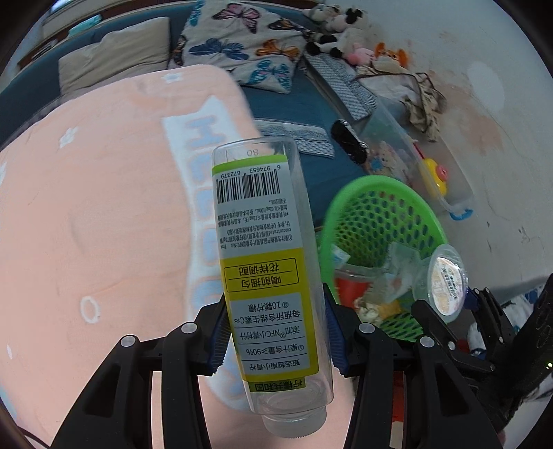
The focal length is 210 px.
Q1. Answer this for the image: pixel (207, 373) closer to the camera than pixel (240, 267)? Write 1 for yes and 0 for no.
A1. 1

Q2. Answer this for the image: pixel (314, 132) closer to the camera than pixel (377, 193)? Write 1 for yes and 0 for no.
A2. 0

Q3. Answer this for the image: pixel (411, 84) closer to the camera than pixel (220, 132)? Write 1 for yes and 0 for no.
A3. 0

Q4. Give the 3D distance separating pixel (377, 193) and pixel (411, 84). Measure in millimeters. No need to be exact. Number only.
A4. 672

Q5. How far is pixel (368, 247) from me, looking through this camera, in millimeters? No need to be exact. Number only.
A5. 429

